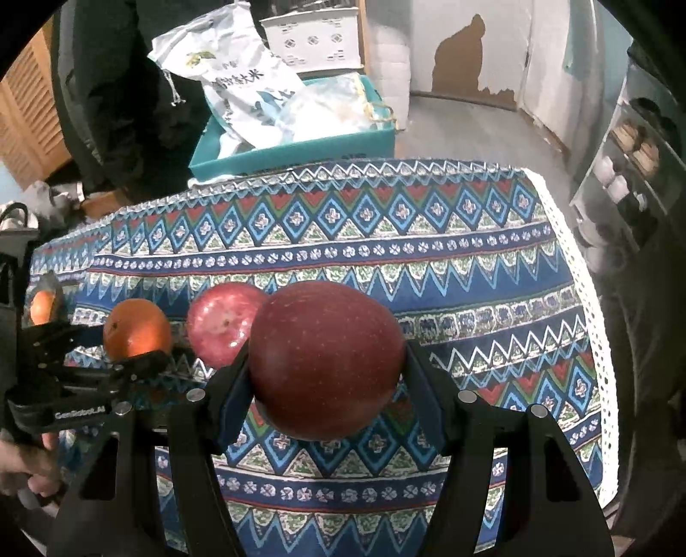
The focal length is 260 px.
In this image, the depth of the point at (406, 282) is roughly 0.22 m.
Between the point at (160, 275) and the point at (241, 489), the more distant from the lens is the point at (160, 275).
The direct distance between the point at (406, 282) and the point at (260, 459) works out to 0.19 m.
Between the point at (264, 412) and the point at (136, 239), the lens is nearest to the point at (264, 412).
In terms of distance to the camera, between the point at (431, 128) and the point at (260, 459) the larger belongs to the point at (431, 128).
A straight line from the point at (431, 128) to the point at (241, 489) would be 1.30 m long.
